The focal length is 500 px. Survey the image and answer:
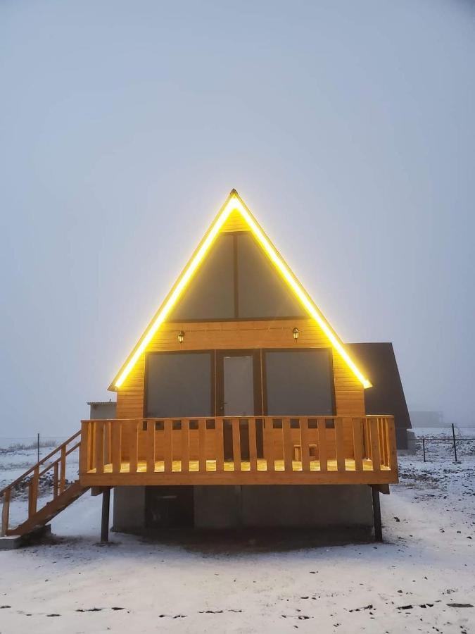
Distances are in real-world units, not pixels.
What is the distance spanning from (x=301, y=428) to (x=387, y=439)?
5.21 feet

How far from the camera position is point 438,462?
2434 centimetres

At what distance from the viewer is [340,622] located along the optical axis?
561 cm

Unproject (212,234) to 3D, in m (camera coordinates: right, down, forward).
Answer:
(-0.55, -1.86, 11.23)

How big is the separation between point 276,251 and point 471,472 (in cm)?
1507

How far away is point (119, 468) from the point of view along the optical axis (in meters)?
9.04

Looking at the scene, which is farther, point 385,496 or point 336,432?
point 385,496

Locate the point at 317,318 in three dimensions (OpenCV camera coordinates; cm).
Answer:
(173, 2, 1076)

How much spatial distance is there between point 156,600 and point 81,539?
4464 mm

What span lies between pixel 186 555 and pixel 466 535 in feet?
18.3

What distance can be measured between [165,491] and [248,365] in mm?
3263

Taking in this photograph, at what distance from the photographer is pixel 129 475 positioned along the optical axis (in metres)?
9.02

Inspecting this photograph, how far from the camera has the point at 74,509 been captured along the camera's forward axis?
548 inches

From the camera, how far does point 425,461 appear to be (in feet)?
80.4

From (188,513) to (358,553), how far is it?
12.9ft

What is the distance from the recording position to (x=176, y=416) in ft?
35.8

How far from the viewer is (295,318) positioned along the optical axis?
11055mm

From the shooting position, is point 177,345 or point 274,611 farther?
point 177,345

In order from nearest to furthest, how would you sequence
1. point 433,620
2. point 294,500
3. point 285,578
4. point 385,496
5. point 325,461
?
point 433,620 < point 285,578 < point 325,461 < point 294,500 < point 385,496

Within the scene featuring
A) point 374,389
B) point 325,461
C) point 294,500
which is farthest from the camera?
point 374,389

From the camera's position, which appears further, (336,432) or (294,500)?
(294,500)

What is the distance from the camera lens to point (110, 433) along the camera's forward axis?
9.77 metres

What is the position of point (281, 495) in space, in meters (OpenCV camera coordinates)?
(0.94, 3.85, 10.79)
